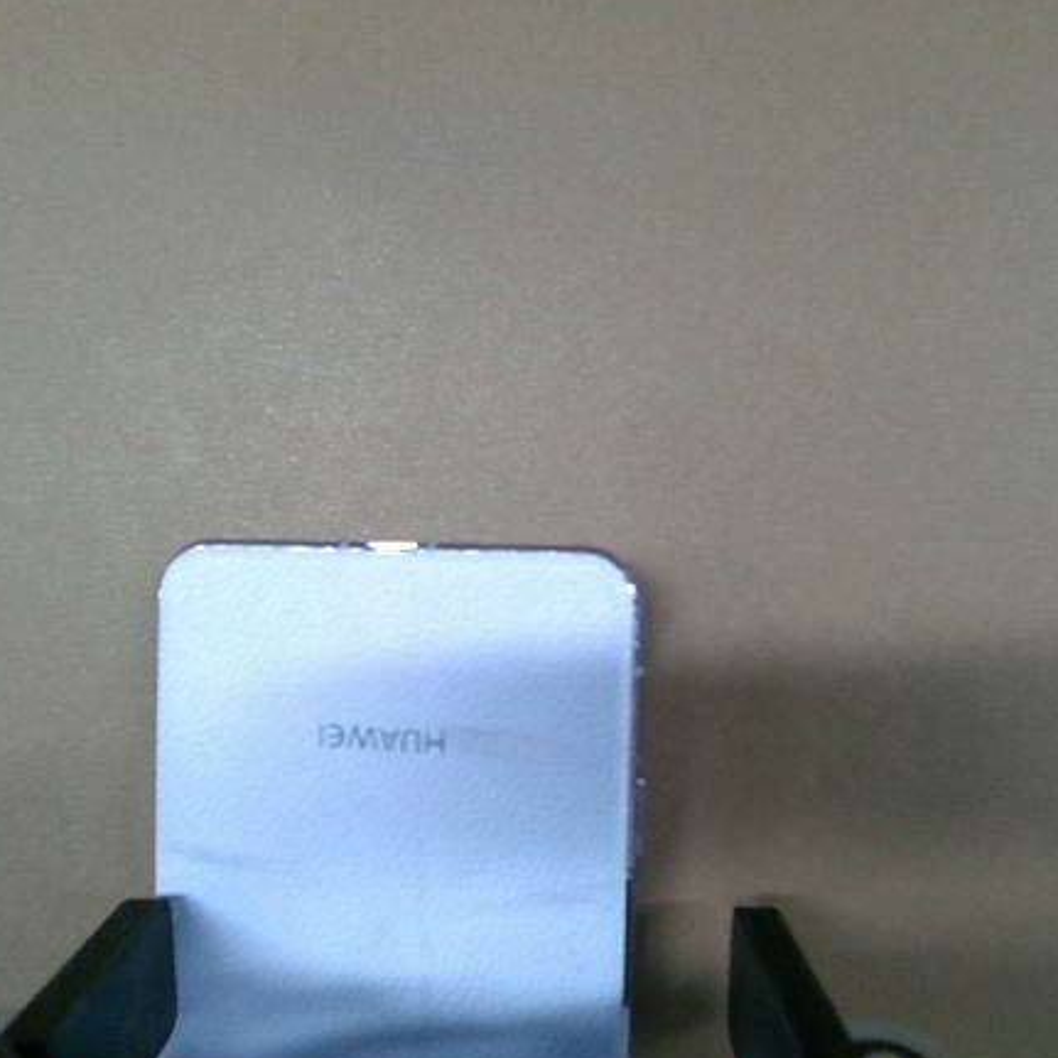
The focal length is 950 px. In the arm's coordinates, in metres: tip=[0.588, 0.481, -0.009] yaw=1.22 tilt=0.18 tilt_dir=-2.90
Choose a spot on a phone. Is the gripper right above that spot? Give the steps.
Phone: at (396, 801)
Going straight down, the gripper lands at: (461, 931)
Gap right in the image ≈ -0.005 m
Gap up in the image ≈ 0.028 m
Image right, in the arm's axes = (cos(yaw), sin(yaw)) = (cos(1.22), sin(1.22)) = (0.344, 0.939)
Image up, in the arm's axes = (-sin(yaw), cos(yaw)) = (-0.939, 0.344)
Move = gap right * image right + gap up * image up = -0.005 * (0.344, 0.939) + 0.028 * (-0.939, 0.344) = (-0.028, 0.005) m
Target = tip + move = (0.588, 0.481) + (-0.028, 0.005) = (0.560, 0.486) m
Length of the move = sqrt((-0.028)^2 + 0.005^2) = 0.028 m
Lined up (within 0.02 m)? 0.028 >= 0.02, so no
